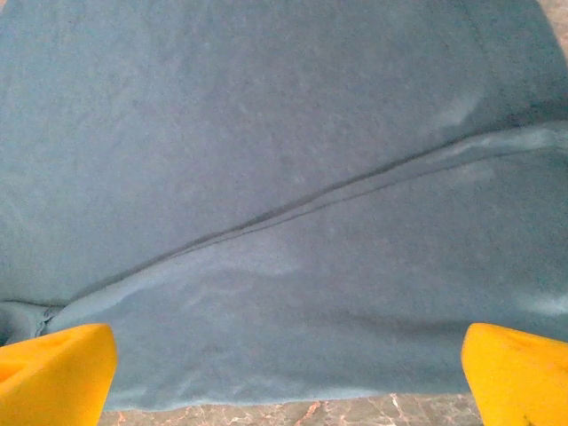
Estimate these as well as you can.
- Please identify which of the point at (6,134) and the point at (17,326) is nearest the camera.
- the point at (6,134)
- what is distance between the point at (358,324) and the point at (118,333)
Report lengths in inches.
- 8.6 inches
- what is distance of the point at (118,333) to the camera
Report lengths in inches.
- 11.4 inches
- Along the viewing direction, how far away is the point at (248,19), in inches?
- 6.7 inches
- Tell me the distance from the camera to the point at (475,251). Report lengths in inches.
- 5.6 inches
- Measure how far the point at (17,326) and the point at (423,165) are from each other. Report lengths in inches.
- 18.5 inches
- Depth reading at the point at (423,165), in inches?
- 5.7 inches
